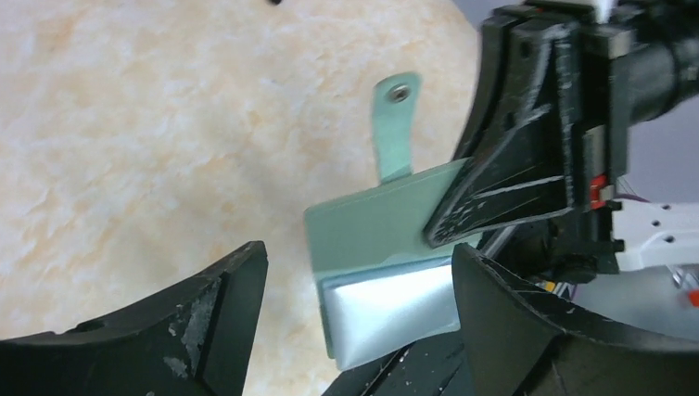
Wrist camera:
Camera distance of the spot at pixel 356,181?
49.4 cm

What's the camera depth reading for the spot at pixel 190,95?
44.3 cm

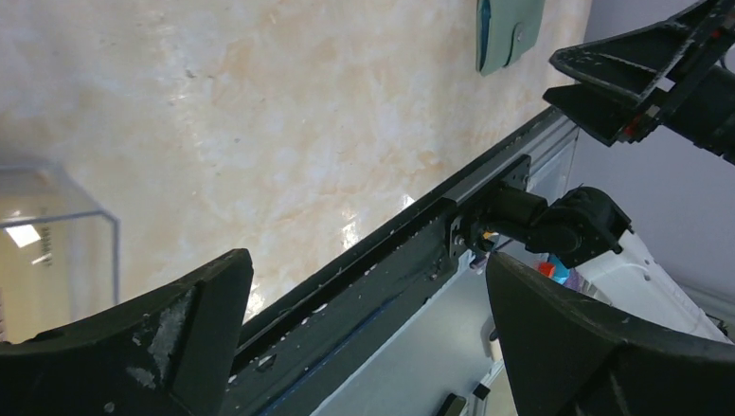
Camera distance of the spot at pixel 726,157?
33.5 cm

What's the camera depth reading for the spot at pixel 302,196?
29.7 cm

